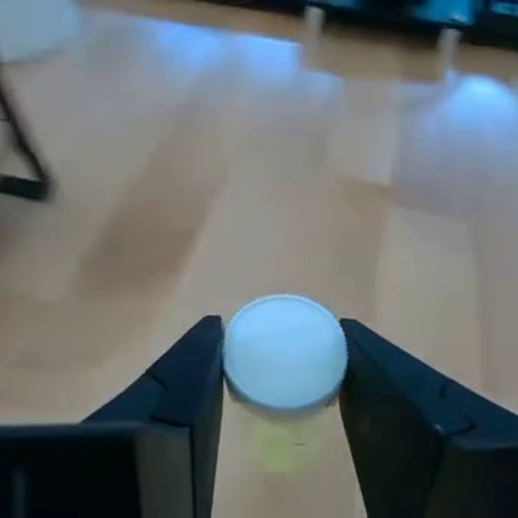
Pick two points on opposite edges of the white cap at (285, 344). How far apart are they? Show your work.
Actual size ≈ 2.4 cm
Edges: (285, 295), (285, 410)
Size in pixels = 410 − 295 = 115 px
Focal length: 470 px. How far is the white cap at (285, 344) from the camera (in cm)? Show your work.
Depth = focal length × actual size ÷ size in pixels = 470 × 2.4 ÷ 115 = 9.8 cm
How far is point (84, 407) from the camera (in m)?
0.181
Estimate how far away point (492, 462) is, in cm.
4.7
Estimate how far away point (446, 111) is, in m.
0.314
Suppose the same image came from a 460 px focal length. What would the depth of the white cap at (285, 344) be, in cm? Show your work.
Depth = focal length × actual size ÷ size in pixels = 460 × 2.4 ÷ 115 = 9.6 cm
